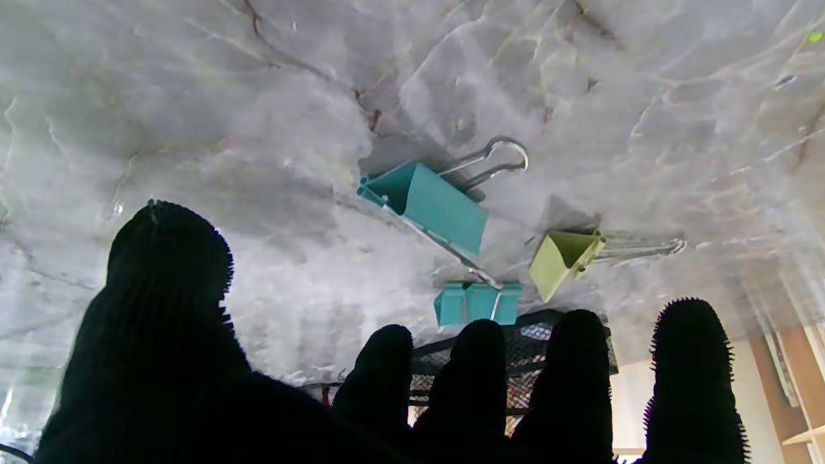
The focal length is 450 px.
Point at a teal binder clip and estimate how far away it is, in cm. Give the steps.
Location: (471, 303)
Opposite edges: (434, 304), (518, 304)
Apparent span = 518 - 434 = 84 px
Real span ~ 5.4 cm
Depth = focal length * real span / apparent span = 450 * 5.4 / 84 = 28.9 cm
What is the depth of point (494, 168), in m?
0.17
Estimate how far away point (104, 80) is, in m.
0.12
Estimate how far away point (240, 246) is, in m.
0.21
